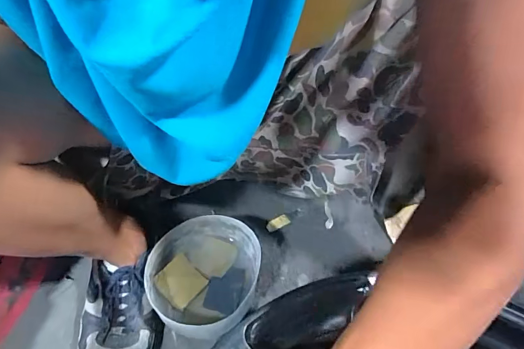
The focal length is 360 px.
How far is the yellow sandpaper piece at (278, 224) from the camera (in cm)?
67.4
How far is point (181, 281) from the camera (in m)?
0.538
